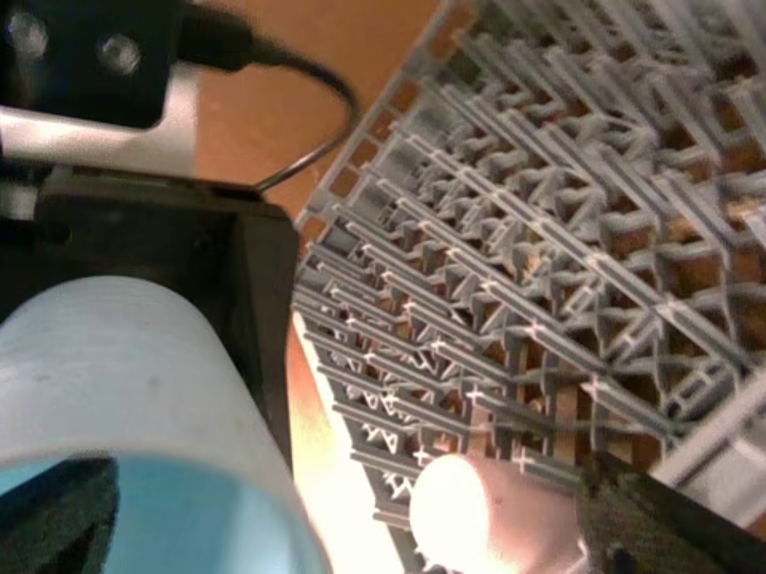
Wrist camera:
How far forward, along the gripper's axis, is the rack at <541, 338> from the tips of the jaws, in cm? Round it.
26 cm
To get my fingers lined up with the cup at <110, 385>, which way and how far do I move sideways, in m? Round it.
left by 0.04 m
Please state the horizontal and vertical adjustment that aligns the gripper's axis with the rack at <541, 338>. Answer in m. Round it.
right by 0.14 m; down by 0.12 m
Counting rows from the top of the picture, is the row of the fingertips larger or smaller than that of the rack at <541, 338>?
larger
